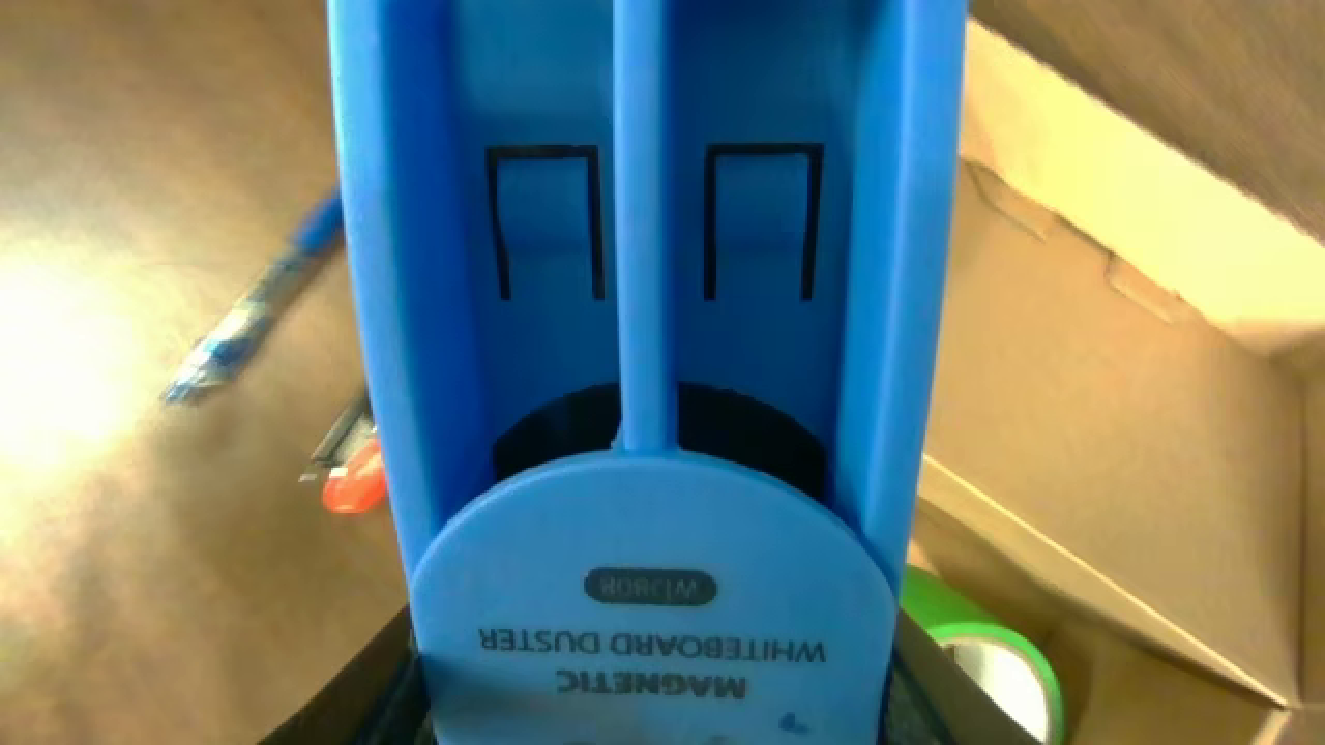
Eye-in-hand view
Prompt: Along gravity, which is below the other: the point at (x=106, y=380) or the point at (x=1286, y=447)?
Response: point at (x=106, y=380)

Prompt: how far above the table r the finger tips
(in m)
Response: 0.196

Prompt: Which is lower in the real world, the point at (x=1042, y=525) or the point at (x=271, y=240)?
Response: point at (x=271, y=240)

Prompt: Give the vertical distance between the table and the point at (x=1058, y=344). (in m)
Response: 0.069

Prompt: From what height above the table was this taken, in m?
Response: 0.294

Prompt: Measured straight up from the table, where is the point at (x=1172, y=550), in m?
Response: 0.093

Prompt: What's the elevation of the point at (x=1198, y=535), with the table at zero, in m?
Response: 0.088

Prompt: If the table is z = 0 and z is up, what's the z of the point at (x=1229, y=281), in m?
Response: 0.052

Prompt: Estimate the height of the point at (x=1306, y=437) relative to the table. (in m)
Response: 0.058

